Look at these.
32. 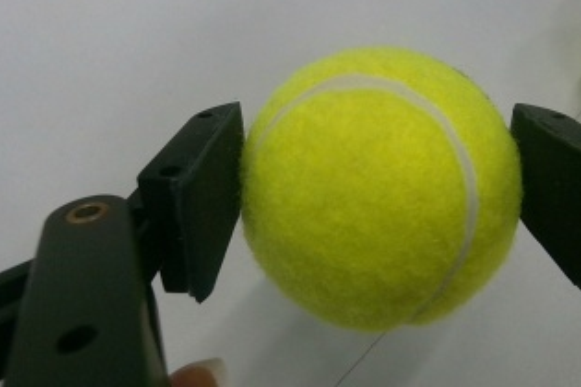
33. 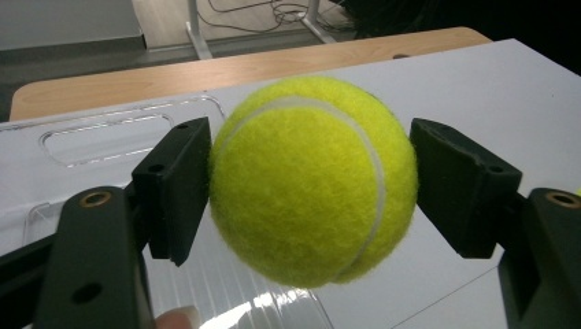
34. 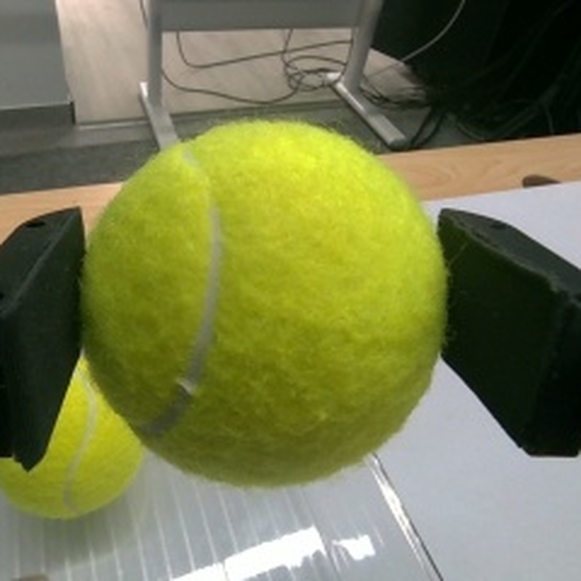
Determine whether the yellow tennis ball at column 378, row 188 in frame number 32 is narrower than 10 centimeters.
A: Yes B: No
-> A
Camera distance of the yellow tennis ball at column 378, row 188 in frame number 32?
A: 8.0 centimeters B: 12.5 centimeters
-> A
